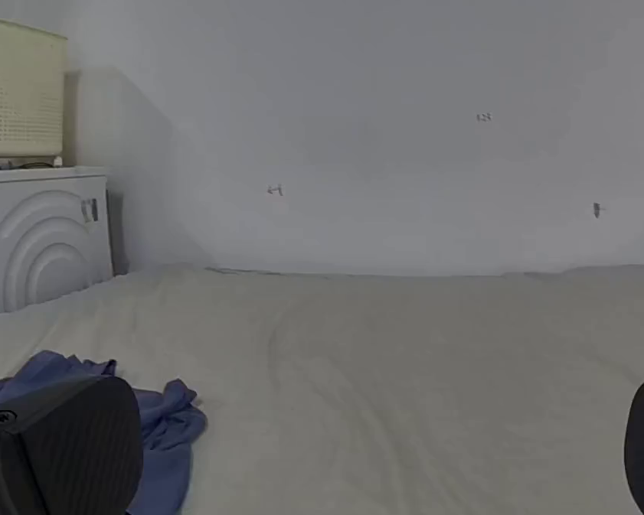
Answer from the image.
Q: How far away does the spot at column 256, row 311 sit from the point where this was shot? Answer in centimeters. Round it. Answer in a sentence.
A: The camera sees the spot at column 256, row 311 at a depth of 97 cm.
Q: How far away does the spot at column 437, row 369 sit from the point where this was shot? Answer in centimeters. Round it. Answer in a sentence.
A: The camera sees the spot at column 437, row 369 at a depth of 65 cm.
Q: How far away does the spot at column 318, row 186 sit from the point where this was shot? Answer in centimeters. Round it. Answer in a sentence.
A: The camera sees the spot at column 318, row 186 at a depth of 131 cm.
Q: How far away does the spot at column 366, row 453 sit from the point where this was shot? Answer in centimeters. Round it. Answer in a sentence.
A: The camera sees the spot at column 366, row 453 at a depth of 47 cm.
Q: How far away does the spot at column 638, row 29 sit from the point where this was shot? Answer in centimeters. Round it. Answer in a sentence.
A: The camera sees the spot at column 638, row 29 at a depth of 94 cm.
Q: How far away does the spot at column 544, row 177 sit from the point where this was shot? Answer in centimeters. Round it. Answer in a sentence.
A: The camera sees the spot at column 544, row 177 at a depth of 113 cm.
